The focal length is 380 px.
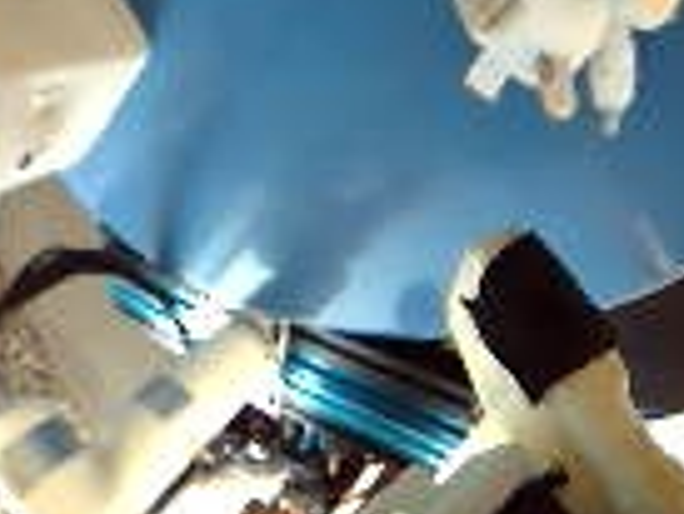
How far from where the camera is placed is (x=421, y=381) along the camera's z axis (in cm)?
39.7

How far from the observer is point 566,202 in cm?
22.7

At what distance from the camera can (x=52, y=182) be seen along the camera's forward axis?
1.910 metres

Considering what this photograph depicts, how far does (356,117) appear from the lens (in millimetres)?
255

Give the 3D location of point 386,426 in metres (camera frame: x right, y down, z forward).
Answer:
(0.059, 0.204, 0.447)

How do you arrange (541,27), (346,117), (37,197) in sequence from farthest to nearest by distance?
(37,197) → (346,117) → (541,27)

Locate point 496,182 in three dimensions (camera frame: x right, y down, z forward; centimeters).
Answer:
(10.0, -4.6, 23.9)

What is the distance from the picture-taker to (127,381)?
2.537 m

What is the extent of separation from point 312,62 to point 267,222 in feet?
0.465

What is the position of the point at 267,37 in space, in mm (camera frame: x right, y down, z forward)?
(-49, -161, 250)

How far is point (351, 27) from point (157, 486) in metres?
0.423

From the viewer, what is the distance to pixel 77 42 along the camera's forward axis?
228 mm

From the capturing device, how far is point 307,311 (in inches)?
14.23

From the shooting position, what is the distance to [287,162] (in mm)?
294

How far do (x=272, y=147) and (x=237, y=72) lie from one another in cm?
6.7

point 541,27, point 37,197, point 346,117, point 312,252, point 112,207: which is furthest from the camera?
point 37,197

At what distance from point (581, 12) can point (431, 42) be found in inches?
3.89

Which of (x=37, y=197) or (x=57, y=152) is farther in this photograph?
(x=37, y=197)

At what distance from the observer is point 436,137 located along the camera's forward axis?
24.1 cm

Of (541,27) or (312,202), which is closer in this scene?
(541,27)

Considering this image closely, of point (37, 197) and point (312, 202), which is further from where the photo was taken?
point (37, 197)

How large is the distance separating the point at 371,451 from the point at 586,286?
35.4cm

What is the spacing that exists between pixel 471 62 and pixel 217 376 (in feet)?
1.227
